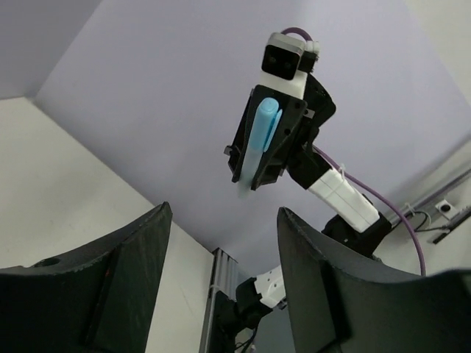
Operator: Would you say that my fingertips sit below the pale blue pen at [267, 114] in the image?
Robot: yes
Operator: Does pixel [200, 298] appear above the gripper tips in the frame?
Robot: no
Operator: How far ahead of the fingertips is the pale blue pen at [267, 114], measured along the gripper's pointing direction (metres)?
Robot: 0.101 metres
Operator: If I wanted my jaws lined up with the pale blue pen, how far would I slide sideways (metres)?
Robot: 0.030 metres right
